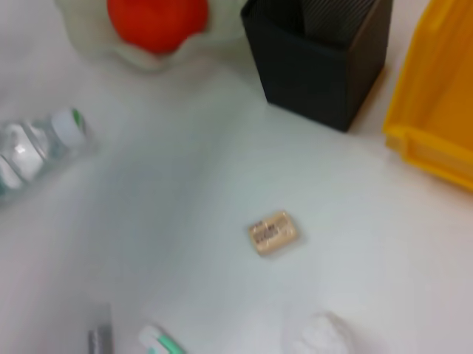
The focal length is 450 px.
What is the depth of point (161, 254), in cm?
34.4
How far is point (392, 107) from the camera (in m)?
0.265
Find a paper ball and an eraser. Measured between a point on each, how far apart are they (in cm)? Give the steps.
Paper ball: pixel (318, 336), depth ≈ 28.9 cm
Eraser: pixel (273, 233), depth ≈ 31.7 cm
Offset in the image plane ≈ 6.8 cm
Depth offset = 31.7 - 28.9 = 2.8 cm
Distance = √(offset in the image plane² + depth offset²) = √(6.8² + 2.8²) = 7.4 cm
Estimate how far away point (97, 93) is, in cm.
41.6
